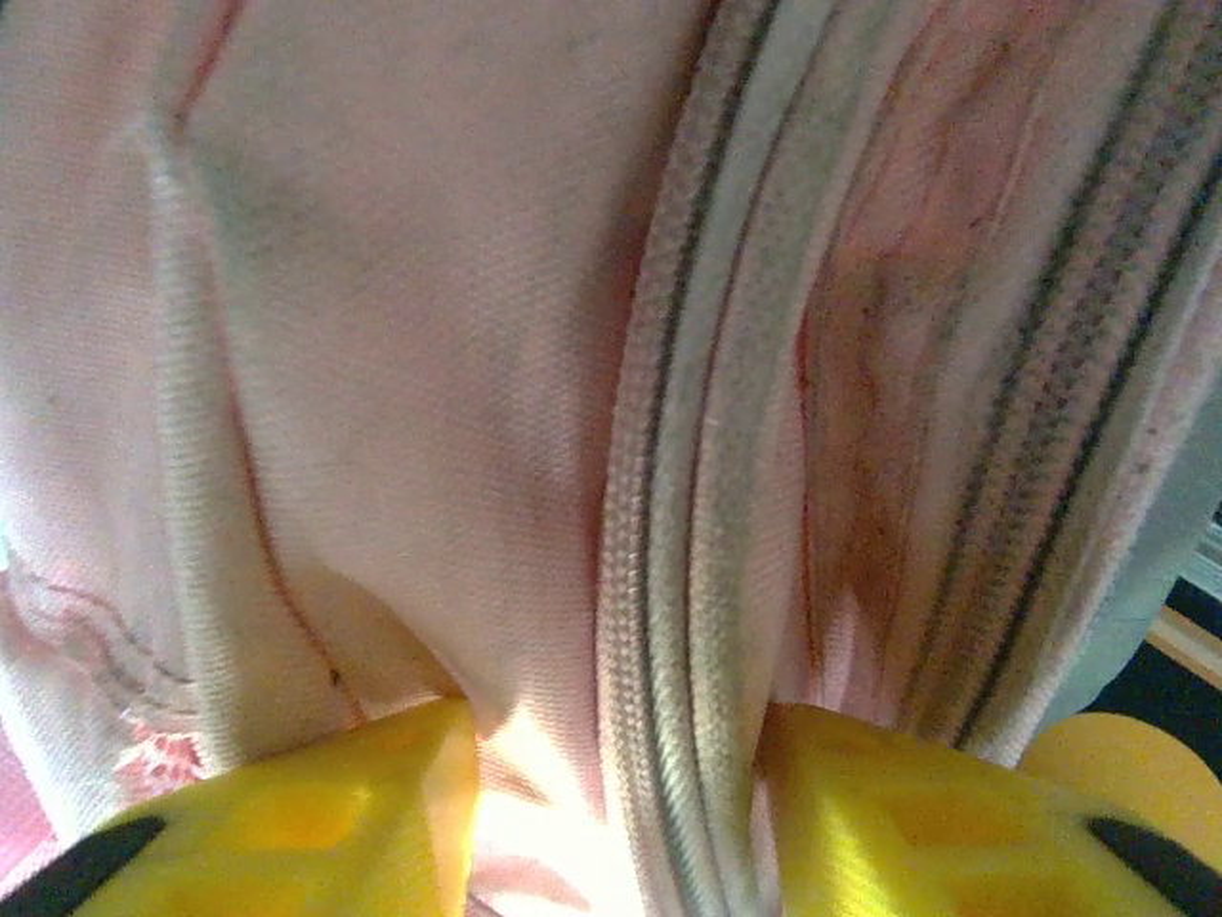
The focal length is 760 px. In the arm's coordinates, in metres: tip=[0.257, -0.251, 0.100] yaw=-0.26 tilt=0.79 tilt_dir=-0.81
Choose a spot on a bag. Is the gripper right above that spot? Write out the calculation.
Bag: pixel (753, 405)
Going straight down, the gripper lands at: (618, 737)
Gap right in the image ≈ 0.019 m
Gap up in the image ≈ 0.042 m
Image right, in the arm's axes = (cos(yaw), sin(yaw)) = (cos(-0.26), sin(-0.26)) = (0.966, -0.257)
Image up, in the arm's axes = (-sin(yaw), cos(yaw)) = (0.257, 0.966)
Move = gap right × image right + gap up × image up = 0.019 × (0.966, -0.257) + 0.042 × (0.257, 0.966) = (0.029, 0.036) m
Goal = tip + move = (0.257, -0.251) + (0.029, 0.036) = (0.286, -0.215) m
Distance to move = √(0.029² + 0.036²) = 0.046 m
Lined up (within 0.02 m)? 0.046 ≥ 0.02, so no
